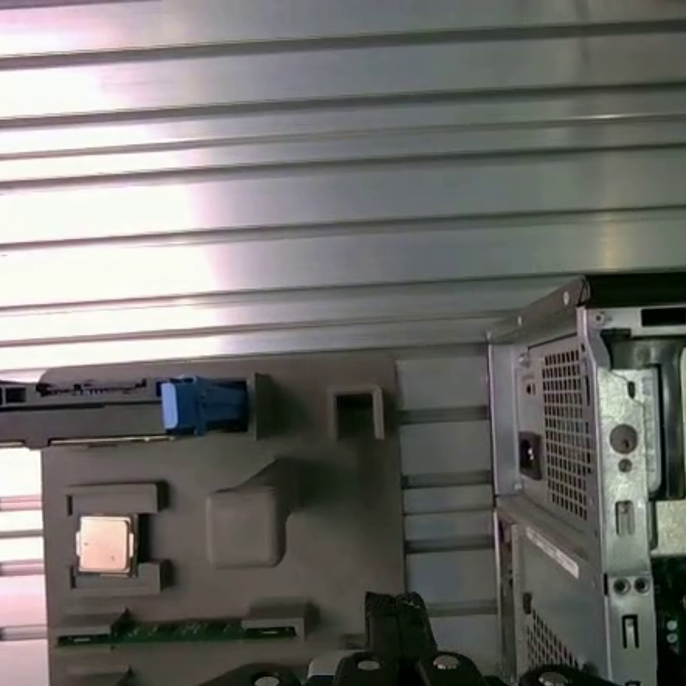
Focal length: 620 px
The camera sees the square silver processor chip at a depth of 356 millimetres.
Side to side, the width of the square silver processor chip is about 34 millimetres.
